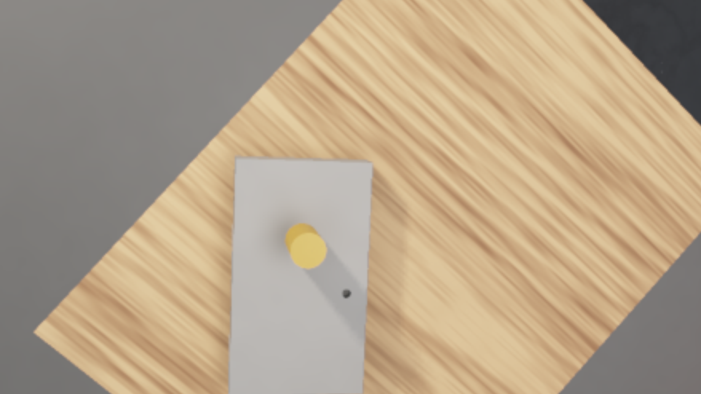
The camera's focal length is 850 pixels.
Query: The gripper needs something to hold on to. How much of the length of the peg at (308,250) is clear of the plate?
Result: about 3 cm
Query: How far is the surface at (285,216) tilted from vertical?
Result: about 90 degrees
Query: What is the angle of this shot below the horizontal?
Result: about 78 degrees
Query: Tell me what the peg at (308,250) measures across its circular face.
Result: about 2 cm
